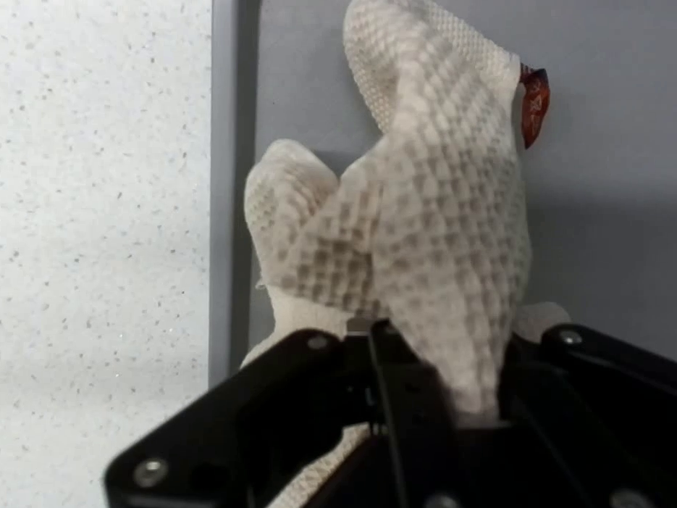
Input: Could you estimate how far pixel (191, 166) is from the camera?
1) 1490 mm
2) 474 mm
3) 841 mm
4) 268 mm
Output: 4)
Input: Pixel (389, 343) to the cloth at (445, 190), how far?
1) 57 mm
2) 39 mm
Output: 2)
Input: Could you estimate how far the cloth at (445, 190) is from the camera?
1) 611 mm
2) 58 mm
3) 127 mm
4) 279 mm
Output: 3)
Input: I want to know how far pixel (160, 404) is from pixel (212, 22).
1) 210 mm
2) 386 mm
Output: 1)
